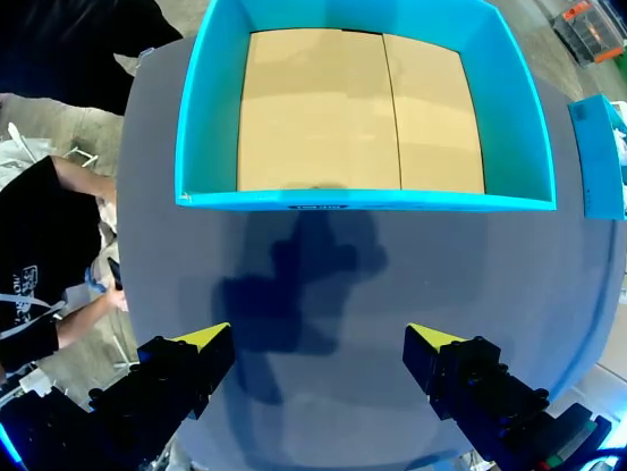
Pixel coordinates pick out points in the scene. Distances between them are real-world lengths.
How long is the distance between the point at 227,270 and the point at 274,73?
0.930 ft

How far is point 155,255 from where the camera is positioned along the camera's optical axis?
307 millimetres

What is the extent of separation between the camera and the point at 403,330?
1.024ft

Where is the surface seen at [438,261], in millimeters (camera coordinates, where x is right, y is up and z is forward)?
(175, -37, 304)

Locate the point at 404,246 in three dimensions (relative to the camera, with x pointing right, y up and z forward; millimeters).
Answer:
(120, -15, 302)

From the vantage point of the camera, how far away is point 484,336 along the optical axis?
0.31 meters

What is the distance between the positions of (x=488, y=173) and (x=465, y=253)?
128 mm

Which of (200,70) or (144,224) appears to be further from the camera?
(144,224)

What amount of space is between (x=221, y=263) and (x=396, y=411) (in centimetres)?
38.7

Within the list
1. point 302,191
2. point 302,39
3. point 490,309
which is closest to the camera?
point 302,191

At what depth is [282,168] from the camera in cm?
29.2

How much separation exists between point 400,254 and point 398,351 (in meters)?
0.15

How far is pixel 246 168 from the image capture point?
0.29 m

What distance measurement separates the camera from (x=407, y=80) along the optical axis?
280mm

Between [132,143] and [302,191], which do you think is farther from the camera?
[132,143]

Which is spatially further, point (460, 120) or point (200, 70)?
point (460, 120)

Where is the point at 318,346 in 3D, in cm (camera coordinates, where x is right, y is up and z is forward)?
(0.6, -15.8, 31.5)

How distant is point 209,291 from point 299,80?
320 mm

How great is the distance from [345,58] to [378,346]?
425mm

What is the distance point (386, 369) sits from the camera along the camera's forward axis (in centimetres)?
31.8

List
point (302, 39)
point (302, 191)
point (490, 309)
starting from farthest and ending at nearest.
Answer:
point (490, 309) > point (302, 39) > point (302, 191)

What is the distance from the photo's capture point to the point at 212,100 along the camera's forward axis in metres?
0.20

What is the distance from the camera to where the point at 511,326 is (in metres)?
0.31
